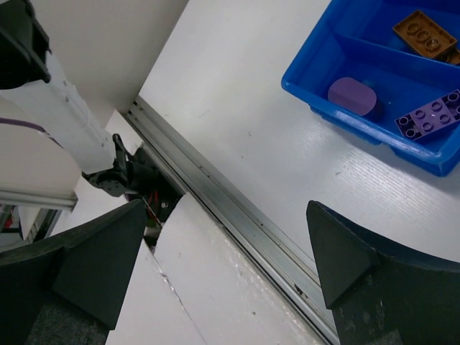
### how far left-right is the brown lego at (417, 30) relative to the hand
Right: 210 millimeters

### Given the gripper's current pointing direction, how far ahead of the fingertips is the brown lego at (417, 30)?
245 millimeters

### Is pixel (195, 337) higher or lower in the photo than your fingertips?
Lower

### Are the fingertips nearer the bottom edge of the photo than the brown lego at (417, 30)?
Yes

